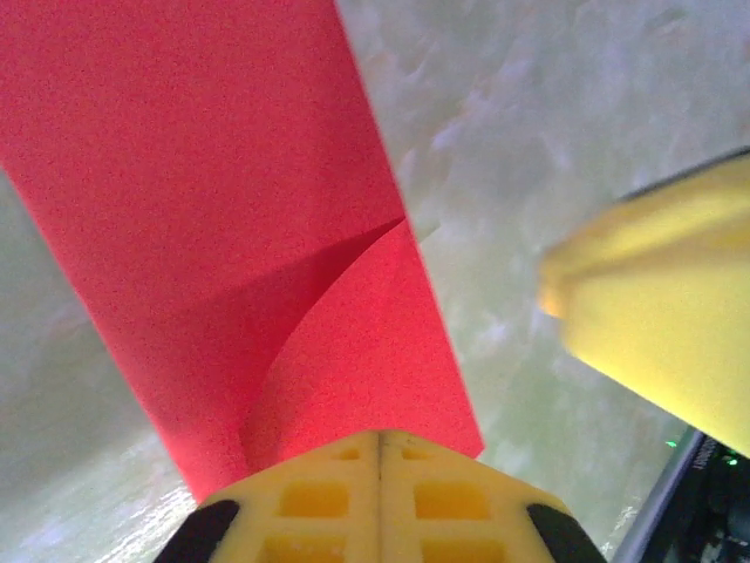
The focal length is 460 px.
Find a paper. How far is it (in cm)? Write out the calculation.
Pixel: (234, 175)
Opposite edges: (73, 283), (393, 176)
Size in pixels = sqrt((393 - 73)^2 + (283 - 176)^2) = 337 px
Actual size: about 9.7 cm
Depth = focal length * actual size / size in pixels = 460 * 9.7 / 337 = 13.2 cm
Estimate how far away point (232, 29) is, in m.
0.122
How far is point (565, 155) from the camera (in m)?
0.216
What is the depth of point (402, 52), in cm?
15.6
